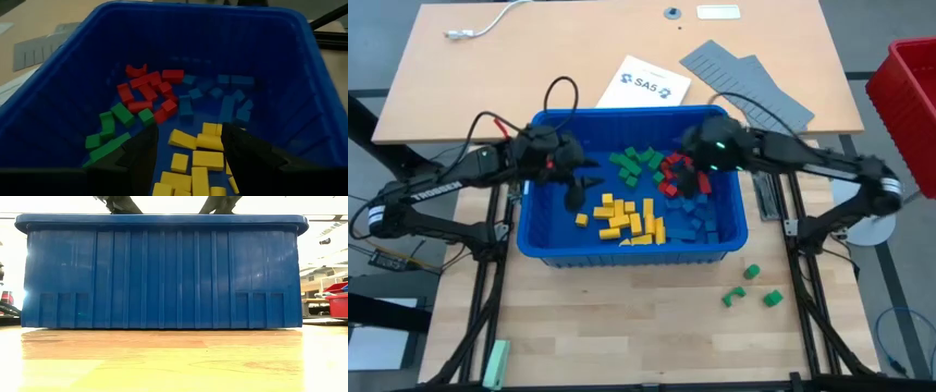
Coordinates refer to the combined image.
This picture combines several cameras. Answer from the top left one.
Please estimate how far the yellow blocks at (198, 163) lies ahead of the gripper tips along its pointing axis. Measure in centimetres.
18.6
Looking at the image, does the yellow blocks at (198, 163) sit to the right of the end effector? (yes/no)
yes
